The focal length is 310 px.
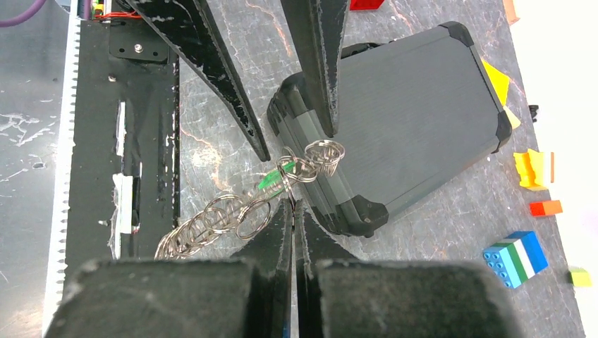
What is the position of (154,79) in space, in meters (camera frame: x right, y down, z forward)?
(-0.192, -0.121, 0.407)

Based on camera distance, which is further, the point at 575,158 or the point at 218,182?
the point at 575,158

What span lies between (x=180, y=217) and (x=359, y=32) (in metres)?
0.430

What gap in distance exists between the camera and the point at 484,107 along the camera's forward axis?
45.5cm

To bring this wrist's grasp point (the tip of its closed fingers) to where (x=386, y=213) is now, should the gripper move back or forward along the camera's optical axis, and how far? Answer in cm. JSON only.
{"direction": "forward", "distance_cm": 21.5}

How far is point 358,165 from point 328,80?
250 millimetres

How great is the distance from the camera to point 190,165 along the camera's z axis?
40.0 centimetres

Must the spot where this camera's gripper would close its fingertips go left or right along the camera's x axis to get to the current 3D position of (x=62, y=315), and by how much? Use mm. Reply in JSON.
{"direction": "left", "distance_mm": 22}

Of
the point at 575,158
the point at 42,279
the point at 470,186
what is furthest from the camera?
the point at 575,158

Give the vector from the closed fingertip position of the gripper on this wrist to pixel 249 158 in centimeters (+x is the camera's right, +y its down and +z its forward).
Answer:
(-6.6, -3.4, 27.8)

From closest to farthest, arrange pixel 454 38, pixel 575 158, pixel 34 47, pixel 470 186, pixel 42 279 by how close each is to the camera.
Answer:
pixel 42 279
pixel 34 47
pixel 454 38
pixel 470 186
pixel 575 158

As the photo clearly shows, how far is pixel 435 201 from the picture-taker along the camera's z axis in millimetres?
516

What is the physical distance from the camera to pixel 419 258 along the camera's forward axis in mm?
482

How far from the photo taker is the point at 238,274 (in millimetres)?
33

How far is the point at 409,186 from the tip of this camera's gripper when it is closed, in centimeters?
27.4

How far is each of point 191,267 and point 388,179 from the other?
0.363 metres

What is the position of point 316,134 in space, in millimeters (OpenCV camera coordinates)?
(22, -41, 351)

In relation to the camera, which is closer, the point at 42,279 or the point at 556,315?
the point at 42,279

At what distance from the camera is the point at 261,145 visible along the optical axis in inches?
5.34

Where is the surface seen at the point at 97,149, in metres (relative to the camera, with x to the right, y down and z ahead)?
(-0.241, -0.025, 0.365)

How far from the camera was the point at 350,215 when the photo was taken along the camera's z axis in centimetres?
35.2

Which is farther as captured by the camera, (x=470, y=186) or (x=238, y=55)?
(x=470, y=186)

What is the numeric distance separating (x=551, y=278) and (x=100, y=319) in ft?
2.473

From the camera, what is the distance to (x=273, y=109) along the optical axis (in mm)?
399

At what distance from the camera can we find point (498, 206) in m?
0.560

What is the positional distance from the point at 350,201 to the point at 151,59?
31.9cm

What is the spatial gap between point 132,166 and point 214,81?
32.1 cm
